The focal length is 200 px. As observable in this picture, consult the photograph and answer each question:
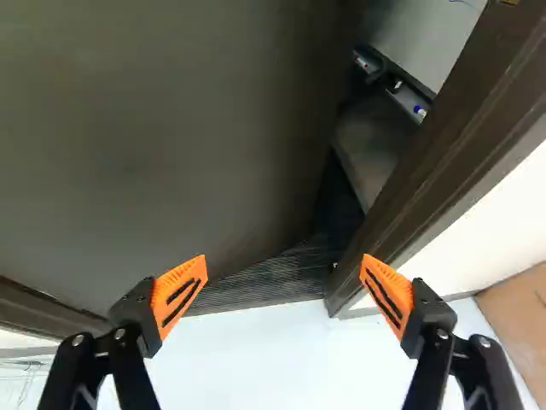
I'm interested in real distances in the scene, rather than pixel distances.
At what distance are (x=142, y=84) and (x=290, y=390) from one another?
101.9 centimetres

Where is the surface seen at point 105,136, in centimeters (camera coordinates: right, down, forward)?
(-32.1, -14.3, 36.8)

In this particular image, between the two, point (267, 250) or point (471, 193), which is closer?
point (471, 193)

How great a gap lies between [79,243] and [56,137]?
0.286 m

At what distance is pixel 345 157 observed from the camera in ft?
4.567

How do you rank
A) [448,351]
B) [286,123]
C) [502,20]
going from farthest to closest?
[286,123] → [502,20] → [448,351]

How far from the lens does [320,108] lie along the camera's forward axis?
1.796 ft

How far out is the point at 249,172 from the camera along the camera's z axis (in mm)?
594

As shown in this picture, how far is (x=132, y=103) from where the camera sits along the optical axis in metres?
0.352

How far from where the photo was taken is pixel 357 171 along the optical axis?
4.141ft

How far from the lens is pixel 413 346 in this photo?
0.372ft

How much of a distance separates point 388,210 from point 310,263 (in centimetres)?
70.5

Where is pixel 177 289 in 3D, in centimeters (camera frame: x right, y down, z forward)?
(-7.0, 5.1, 13.9)

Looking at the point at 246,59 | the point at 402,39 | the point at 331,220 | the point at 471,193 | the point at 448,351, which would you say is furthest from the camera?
the point at 331,220

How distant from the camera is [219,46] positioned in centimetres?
35.0

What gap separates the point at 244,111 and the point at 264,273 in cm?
79.1

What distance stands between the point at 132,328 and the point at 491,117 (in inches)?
15.26

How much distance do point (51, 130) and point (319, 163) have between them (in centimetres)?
64.9

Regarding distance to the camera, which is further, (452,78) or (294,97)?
(294,97)

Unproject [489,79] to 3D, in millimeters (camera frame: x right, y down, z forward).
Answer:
(240, -154, 223)

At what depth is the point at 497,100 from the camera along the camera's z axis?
0.727 ft

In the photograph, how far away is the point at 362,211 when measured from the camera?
1.293 meters

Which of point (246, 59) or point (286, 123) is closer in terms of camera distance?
point (246, 59)
